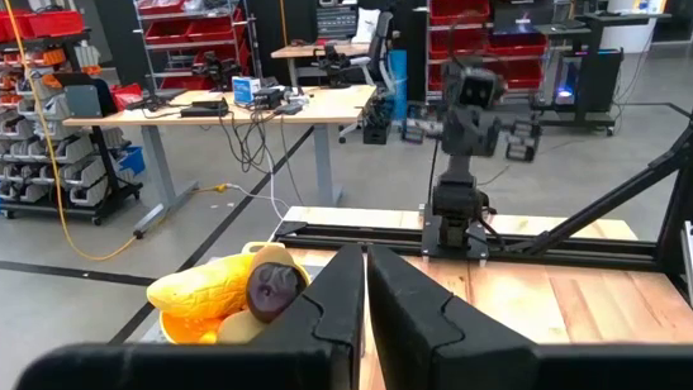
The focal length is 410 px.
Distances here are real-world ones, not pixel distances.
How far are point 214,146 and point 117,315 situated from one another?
7.769 feet

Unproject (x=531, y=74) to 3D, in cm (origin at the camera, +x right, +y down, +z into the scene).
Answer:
(188.2, -123.5, 424.7)

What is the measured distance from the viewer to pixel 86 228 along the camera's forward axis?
2734 mm

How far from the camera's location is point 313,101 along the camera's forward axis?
2.370 meters

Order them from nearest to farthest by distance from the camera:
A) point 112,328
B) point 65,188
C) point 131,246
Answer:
point 112,328 → point 131,246 → point 65,188

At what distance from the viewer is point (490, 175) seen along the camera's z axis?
313.4 centimetres

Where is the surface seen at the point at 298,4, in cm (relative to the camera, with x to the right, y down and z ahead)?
(-57.3, -224.9, 480.1)

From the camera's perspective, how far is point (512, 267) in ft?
2.569

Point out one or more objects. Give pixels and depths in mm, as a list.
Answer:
- fruit (226, 295): 399 mm

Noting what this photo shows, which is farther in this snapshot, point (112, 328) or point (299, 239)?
point (112, 328)

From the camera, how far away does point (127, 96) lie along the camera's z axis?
2.483m

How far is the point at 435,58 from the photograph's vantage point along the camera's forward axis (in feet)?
14.458

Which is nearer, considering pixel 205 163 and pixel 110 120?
pixel 110 120

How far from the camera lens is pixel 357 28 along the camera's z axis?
15.387 ft

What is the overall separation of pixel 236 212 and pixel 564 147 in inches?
107.81

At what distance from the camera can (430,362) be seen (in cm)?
6.2

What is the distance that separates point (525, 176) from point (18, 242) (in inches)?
140.44

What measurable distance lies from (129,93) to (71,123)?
1.262 ft
